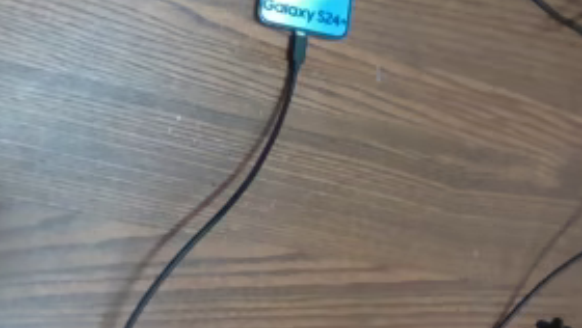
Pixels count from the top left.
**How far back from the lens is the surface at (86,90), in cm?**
It's roughly 43.5cm from the lens.

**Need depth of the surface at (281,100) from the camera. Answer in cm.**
I'd estimate 50.8cm.

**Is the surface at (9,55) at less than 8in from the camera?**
No.

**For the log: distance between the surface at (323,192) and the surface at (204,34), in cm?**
Looks like 15.1cm.

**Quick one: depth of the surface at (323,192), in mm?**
I'd estimate 530mm.

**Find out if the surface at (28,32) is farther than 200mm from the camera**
Yes.

